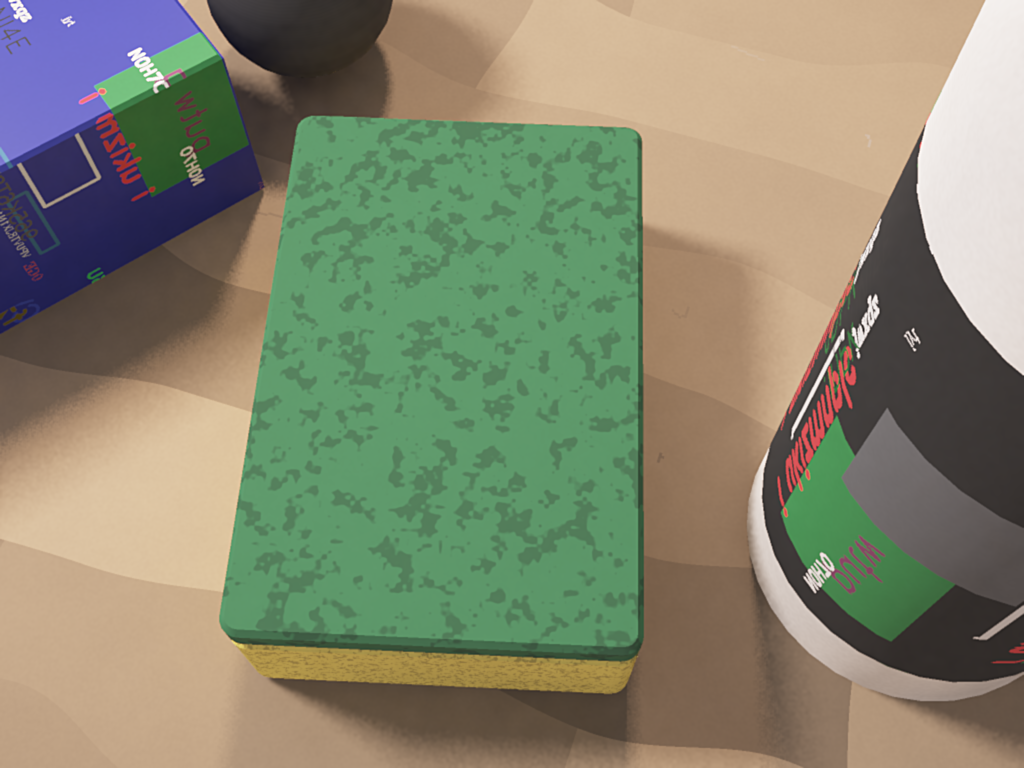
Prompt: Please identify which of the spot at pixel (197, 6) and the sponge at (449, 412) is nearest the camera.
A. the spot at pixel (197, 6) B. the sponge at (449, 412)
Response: B

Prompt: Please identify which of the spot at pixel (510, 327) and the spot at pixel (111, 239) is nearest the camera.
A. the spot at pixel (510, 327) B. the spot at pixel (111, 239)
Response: A

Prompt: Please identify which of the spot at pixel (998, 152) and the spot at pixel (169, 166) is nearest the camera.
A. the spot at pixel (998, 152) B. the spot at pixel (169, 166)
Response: A

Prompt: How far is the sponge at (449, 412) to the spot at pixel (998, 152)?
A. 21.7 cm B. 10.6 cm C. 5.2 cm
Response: B

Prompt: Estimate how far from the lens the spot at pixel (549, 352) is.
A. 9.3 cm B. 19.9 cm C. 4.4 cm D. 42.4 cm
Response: B

